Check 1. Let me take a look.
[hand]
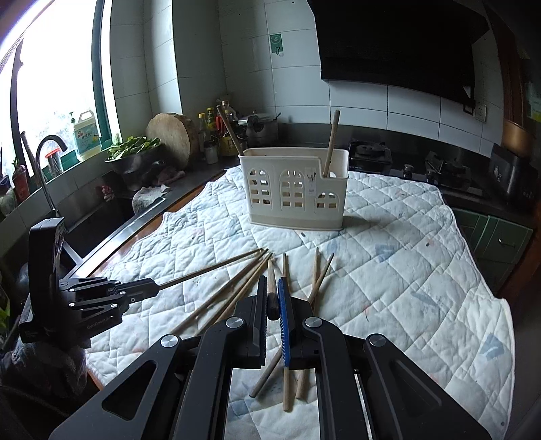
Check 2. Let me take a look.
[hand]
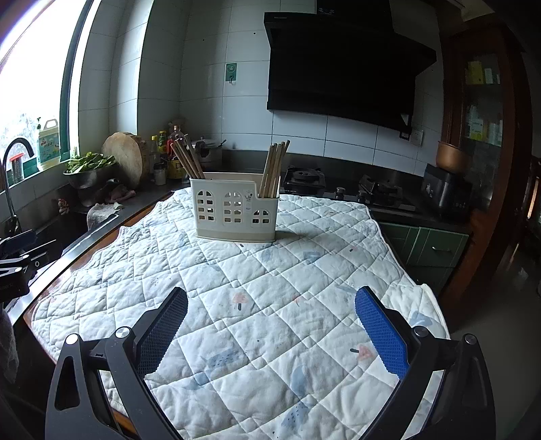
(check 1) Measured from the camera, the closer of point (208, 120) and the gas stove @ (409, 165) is the gas stove @ (409, 165).
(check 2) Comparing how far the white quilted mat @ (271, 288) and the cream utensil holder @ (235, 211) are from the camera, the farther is the cream utensil holder.
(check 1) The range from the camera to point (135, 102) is 0.808 m.
